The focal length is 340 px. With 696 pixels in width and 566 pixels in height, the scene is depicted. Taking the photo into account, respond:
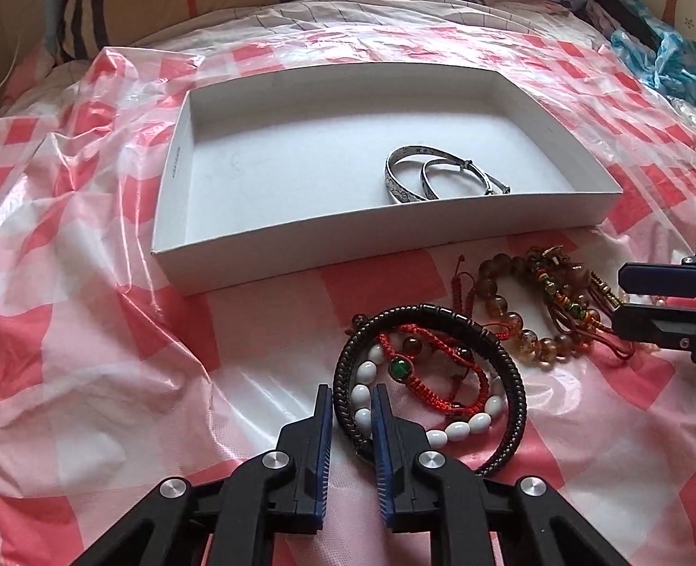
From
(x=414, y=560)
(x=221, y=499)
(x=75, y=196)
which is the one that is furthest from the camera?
(x=75, y=196)

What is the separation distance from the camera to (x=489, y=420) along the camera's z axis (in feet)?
0.373

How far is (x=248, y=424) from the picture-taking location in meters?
0.114

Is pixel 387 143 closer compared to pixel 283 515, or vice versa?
pixel 283 515

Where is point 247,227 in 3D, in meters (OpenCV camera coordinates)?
(-0.055, -0.031, 0.179)

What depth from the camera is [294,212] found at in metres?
0.185

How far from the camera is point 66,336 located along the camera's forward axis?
0.406 ft

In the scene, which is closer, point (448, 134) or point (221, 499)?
point (221, 499)

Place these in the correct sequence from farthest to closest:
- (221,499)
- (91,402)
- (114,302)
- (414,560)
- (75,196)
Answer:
(75,196) > (114,302) > (91,402) > (414,560) > (221,499)

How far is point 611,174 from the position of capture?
0.212 m

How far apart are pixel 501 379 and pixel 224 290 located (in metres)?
0.132

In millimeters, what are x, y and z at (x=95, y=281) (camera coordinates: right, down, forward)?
(-131, -4, 138)

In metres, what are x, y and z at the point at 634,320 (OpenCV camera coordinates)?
(0.129, 0.013, 0.109)

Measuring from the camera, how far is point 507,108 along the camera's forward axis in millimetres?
270

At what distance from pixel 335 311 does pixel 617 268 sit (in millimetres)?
197

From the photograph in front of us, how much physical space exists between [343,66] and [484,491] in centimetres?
29.4

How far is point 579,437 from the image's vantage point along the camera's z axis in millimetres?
110

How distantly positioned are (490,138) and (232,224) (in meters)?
0.212

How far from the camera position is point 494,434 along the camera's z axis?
0.375 ft

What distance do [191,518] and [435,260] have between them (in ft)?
0.502

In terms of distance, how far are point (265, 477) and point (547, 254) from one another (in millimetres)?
176

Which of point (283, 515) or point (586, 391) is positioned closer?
point (283, 515)

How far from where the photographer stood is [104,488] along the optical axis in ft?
0.302
